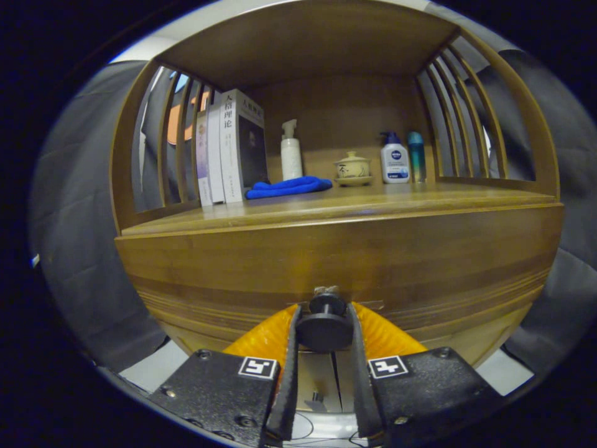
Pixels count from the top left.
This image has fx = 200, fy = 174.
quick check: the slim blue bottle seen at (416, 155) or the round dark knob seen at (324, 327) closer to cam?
round dark knob

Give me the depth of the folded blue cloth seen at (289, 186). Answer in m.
0.378

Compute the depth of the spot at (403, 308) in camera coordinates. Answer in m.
0.130

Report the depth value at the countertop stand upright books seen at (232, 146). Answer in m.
0.354

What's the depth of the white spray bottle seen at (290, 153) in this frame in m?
0.453

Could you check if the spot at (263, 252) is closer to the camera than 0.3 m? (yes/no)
Yes.

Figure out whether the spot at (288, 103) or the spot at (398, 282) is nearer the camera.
spot at (398, 282)

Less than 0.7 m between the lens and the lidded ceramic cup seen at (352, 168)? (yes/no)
Yes.

